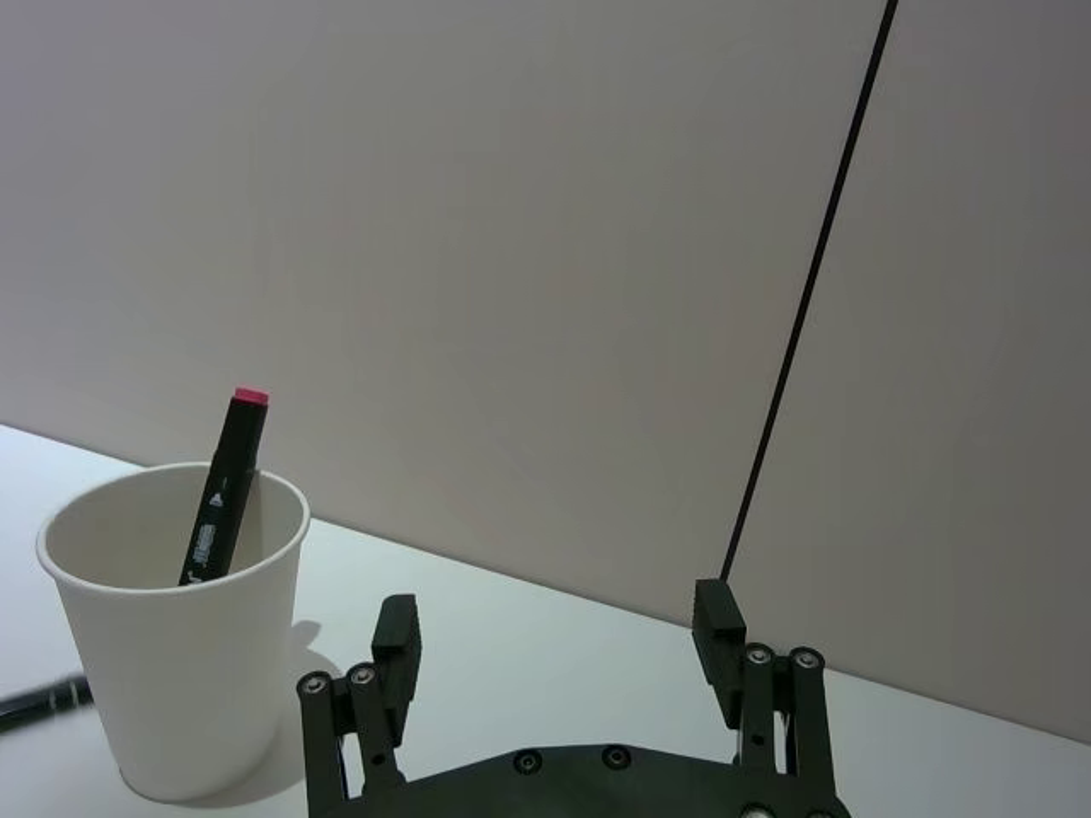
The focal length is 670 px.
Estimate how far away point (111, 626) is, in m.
0.229
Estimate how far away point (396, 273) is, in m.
0.386
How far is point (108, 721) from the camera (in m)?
0.259
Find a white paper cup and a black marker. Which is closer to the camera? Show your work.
White paper cup: pixel (171, 684), depth ~ 24.3 cm
Black marker: pixel (220, 498), depth ~ 27.6 cm
Comparison: 24.3 < 27.6
Closer: white paper cup
